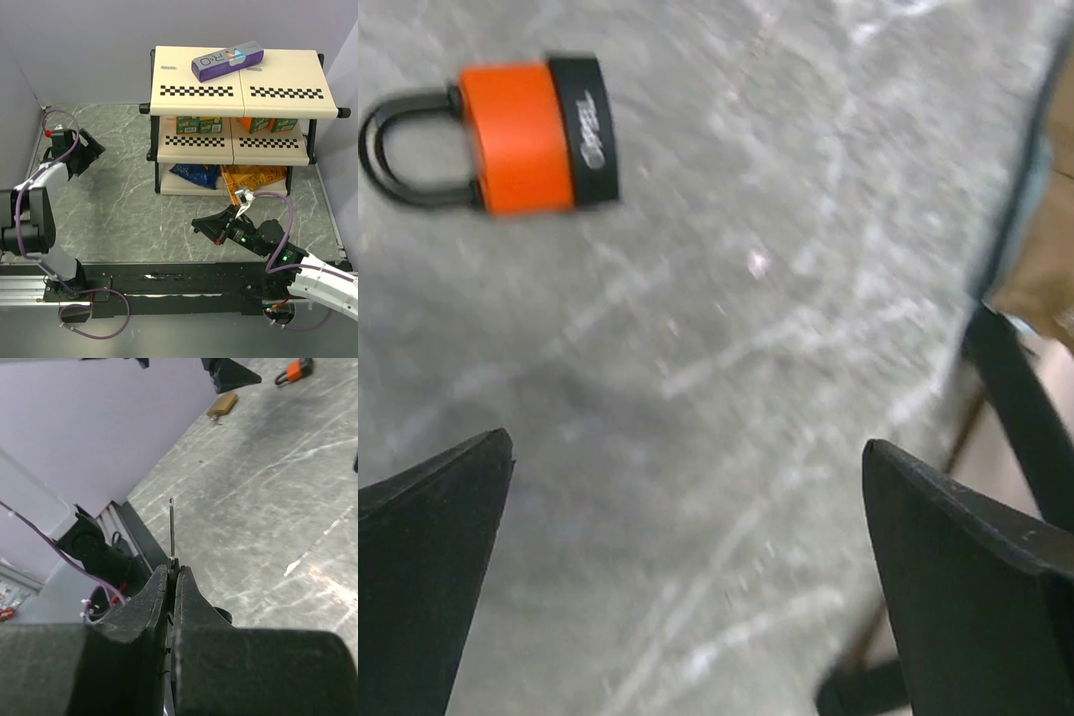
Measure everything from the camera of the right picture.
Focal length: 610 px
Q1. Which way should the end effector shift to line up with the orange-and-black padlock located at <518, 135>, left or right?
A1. Left, I think.

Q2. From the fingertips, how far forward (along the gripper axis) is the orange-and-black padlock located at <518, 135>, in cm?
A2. Something like 8.6cm.

